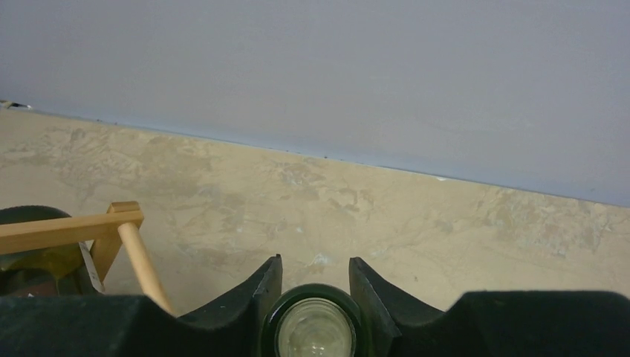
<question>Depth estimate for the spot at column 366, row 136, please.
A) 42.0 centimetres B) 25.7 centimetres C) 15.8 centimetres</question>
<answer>A) 42.0 centimetres</answer>
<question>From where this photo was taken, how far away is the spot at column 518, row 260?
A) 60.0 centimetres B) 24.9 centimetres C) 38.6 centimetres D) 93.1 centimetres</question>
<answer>C) 38.6 centimetres</answer>
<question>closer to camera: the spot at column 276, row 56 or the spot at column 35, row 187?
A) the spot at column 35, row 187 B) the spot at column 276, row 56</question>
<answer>B) the spot at column 276, row 56</answer>
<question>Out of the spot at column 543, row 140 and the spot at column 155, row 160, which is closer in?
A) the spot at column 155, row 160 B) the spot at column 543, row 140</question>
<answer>B) the spot at column 543, row 140</answer>
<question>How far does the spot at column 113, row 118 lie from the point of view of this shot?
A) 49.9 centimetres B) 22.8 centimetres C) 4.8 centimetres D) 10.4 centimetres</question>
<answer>A) 49.9 centimetres</answer>
